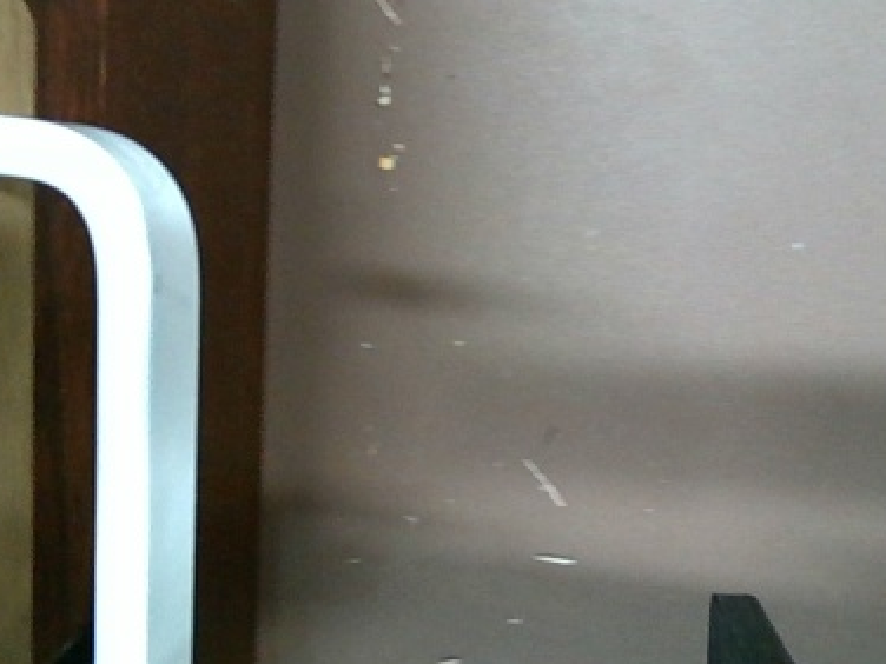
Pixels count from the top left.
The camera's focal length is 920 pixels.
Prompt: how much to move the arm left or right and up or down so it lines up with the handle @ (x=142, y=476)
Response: In the plane perpendicular to the gripper's axis, the tool must move to align with the handle @ (x=142, y=476) by 3.4 cm left and 4.1 cm up.

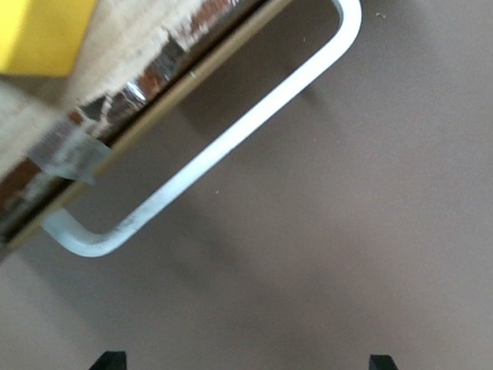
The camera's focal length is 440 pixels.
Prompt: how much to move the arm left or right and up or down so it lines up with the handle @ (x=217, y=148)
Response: In the plane perpendicular to the gripper's axis, the tool must move to align with the handle @ (x=217, y=148) by 1.5 cm left and 8.3 cm up.

